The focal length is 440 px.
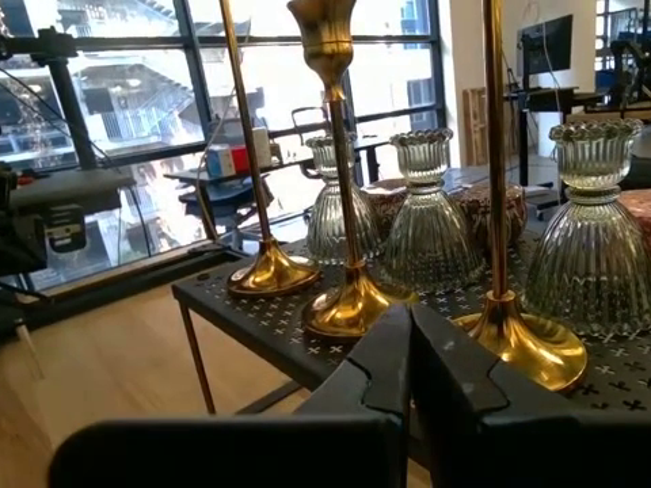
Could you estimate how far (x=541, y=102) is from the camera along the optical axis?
3.10 m

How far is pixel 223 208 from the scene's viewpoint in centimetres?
340.2

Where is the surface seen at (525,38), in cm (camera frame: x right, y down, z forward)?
(146.1, -150.3, 305.8)

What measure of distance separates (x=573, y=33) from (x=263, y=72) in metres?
2.51

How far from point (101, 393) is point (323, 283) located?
1.000ft

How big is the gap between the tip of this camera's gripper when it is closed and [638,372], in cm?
11.4

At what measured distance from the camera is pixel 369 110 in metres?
4.95

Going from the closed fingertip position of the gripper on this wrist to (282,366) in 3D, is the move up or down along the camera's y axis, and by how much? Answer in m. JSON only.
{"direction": "down", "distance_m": 0.041}

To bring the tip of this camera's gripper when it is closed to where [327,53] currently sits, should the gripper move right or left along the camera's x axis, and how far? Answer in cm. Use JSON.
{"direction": "left", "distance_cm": 2.1}

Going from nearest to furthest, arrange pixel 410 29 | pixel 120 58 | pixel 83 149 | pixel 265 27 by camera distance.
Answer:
pixel 83 149
pixel 120 58
pixel 265 27
pixel 410 29

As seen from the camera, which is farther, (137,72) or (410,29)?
(410,29)

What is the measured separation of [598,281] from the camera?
0.617 feet

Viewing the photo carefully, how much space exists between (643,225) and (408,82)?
533.9cm

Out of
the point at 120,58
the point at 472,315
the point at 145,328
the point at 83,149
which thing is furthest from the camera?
the point at 120,58

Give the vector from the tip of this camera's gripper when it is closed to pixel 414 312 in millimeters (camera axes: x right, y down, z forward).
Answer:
(-3, -4, -12)

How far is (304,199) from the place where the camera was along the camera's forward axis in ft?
13.65

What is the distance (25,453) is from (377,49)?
508.3 centimetres

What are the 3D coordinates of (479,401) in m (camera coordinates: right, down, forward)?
(0.022, 0.022, 0.060)

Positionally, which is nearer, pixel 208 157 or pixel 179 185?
pixel 208 157

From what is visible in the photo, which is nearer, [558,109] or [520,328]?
[520,328]

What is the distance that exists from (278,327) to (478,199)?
15.8 centimetres

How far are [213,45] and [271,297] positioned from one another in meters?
3.81

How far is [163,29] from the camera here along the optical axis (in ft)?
11.52

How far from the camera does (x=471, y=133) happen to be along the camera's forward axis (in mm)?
5703

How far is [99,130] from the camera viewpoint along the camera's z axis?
3.47m

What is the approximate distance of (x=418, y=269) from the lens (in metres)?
0.26

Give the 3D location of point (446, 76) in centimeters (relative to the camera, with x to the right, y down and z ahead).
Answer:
(152.9, -210.3, 537.9)
